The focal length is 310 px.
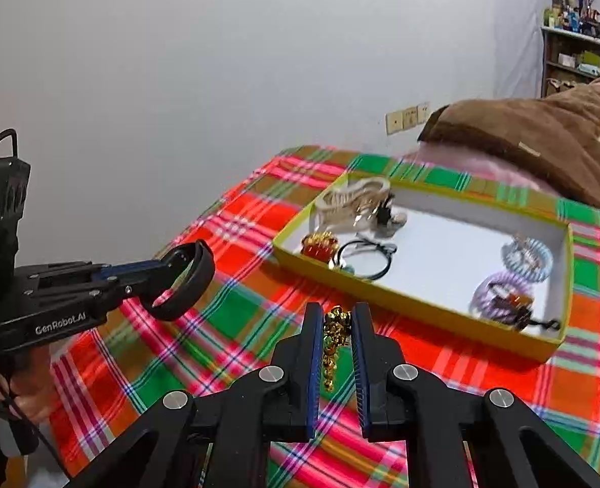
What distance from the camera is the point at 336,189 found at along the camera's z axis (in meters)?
0.35

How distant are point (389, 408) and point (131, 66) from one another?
36.21 inches

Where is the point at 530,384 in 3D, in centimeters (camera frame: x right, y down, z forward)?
(16.7, 10.8, 16.7)

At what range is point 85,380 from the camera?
0.26 m

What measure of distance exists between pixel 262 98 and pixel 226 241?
26.62 inches

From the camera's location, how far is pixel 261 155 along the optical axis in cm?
99.9

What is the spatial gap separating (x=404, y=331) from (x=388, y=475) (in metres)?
0.12

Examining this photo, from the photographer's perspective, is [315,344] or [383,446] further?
[383,446]

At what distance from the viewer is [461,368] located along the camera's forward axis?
0.652 ft

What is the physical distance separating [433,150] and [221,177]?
2.234 ft

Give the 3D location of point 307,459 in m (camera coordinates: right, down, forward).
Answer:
(0.001, 0.149, 0.178)

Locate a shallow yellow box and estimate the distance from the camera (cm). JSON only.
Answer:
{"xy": [417, 305], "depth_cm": 22.3}

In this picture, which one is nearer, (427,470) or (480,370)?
(427,470)

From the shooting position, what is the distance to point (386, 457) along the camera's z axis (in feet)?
0.55

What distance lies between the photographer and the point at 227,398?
0.07 m

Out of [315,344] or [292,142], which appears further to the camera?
[292,142]

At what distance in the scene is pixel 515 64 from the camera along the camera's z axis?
4.199ft

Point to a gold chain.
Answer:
(334, 340)

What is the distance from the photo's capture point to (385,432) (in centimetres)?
6.1
